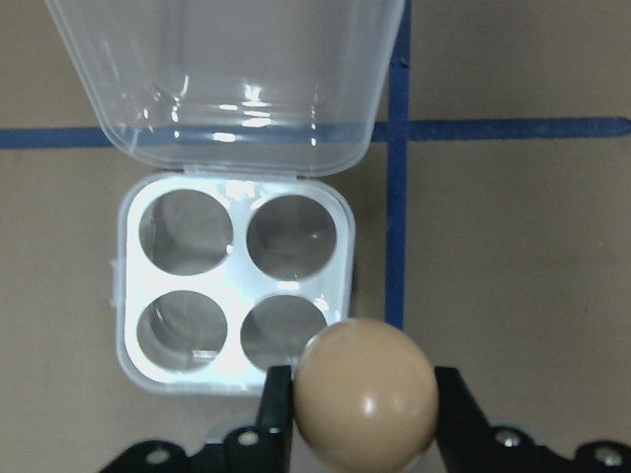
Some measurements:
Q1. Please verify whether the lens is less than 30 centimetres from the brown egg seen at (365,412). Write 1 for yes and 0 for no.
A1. 1

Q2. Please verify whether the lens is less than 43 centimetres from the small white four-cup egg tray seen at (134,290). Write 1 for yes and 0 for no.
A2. 1

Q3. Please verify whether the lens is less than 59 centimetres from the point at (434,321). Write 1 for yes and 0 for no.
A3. 1

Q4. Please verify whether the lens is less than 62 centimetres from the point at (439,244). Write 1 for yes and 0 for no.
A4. 1

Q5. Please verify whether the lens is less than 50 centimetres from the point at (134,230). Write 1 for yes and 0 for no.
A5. 1

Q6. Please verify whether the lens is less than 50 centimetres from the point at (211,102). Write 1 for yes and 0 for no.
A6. 1

